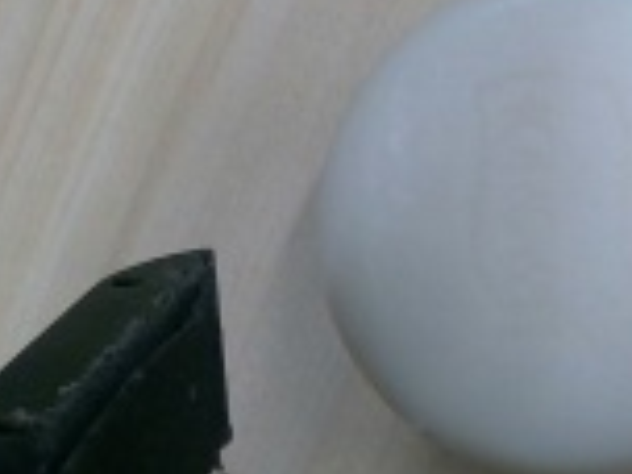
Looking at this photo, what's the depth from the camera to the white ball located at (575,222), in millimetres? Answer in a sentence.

The distance from the camera to the white ball located at (575,222) is 103 millimetres.

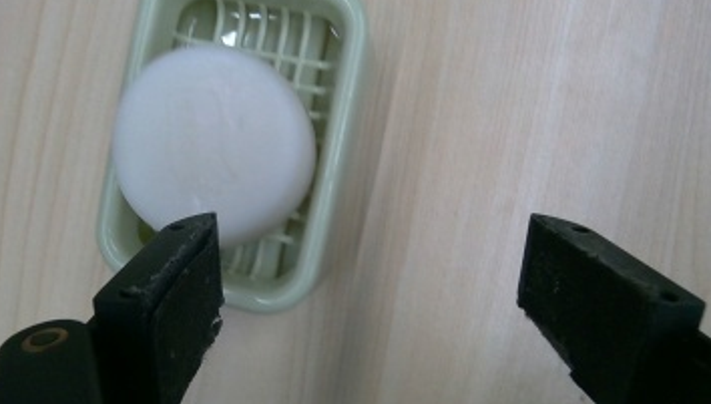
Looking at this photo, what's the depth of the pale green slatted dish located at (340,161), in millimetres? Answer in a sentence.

The distance from the camera to the pale green slatted dish located at (340,161) is 154 millimetres.

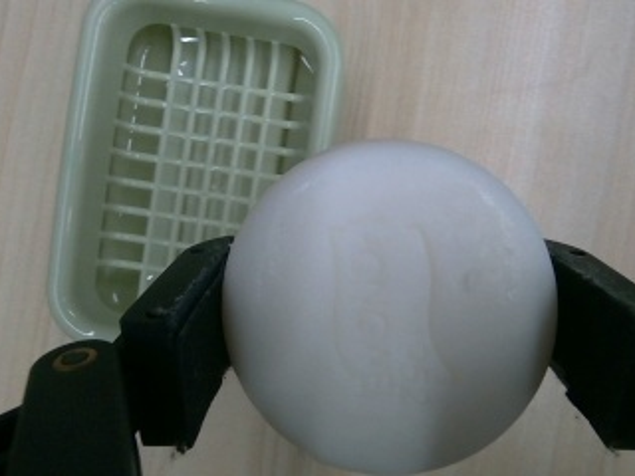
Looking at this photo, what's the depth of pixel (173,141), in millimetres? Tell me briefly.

The distance from the camera to pixel (173,141) is 158 millimetres.

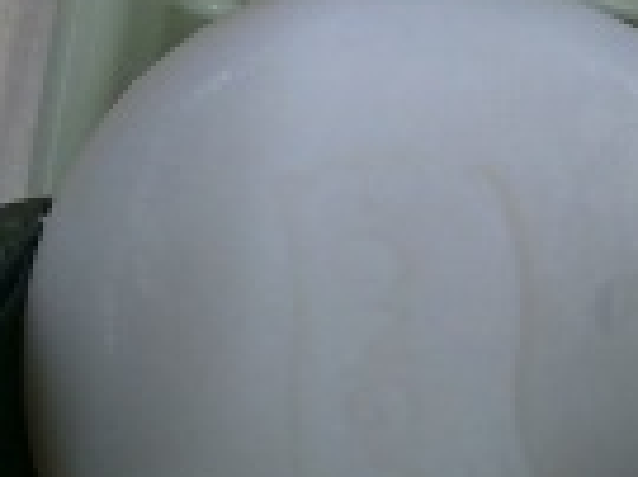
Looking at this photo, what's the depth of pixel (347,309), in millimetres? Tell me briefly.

The distance from the camera to pixel (347,309) is 73 millimetres.

